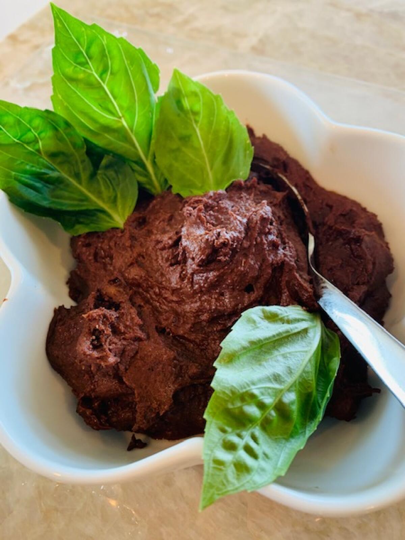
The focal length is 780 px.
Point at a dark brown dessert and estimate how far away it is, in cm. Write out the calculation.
Position in the image: (203, 295)
Edge pixels: (57, 370), (373, 214)
Span in the image = √((373 - 57)² + (370 - 214)²) = 352 px
Physical span ≈ 10.6 cm
Distance from the camera = focal length × physical span / span in the image = 780 × 10.6 / 352 = 23.5 cm
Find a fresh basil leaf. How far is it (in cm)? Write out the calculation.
Position in the image: (265, 397)
Edge pixels: (205, 507), (302, 309)
Span in the image = √((302 - 205)² + (507 - 309)²) = 220 px
Physical span ≈ 5.6 cm
Distance from the camera = focal length × physical span / span in the image = 780 × 5.6 / 220 = 19.9 cm
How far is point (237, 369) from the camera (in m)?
0.200
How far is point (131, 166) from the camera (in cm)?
26.5
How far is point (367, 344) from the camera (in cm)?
20.9
